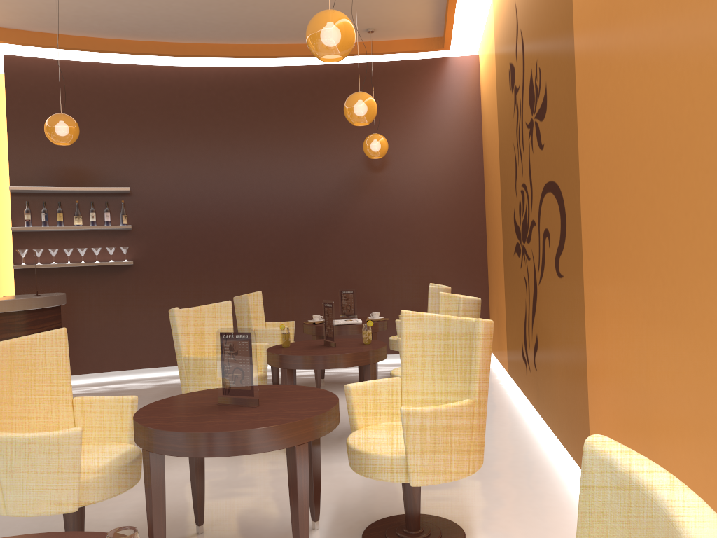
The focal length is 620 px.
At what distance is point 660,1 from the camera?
2.04m

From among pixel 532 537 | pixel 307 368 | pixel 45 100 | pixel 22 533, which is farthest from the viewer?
pixel 45 100

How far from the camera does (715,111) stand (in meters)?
1.69

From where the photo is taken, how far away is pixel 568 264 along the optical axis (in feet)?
11.4

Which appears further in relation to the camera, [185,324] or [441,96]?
[441,96]

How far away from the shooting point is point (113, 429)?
9.85ft

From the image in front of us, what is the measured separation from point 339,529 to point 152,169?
5.77m

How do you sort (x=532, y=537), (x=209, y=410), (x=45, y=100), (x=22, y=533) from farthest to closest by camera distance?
(x=45, y=100), (x=22, y=533), (x=532, y=537), (x=209, y=410)

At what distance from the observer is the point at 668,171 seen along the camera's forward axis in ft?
6.67

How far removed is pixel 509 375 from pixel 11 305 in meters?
4.52

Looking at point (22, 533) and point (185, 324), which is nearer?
point (22, 533)

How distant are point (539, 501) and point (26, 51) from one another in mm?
7224

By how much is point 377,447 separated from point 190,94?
6.19 m

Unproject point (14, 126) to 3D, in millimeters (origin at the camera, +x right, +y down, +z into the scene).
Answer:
(-3906, -1617, 7048)

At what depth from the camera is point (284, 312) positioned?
786 cm

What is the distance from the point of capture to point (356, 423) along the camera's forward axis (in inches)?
120

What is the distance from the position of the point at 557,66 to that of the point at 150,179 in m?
5.46

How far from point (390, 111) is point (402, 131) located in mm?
297

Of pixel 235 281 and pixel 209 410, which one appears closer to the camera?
pixel 209 410

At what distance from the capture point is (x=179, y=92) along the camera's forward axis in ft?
25.2

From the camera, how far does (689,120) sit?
73.2 inches

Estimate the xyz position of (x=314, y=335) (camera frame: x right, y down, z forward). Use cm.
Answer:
(-43, 65, 611)

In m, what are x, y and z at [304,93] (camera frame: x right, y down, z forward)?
(-0.68, -2.22, 7.84)
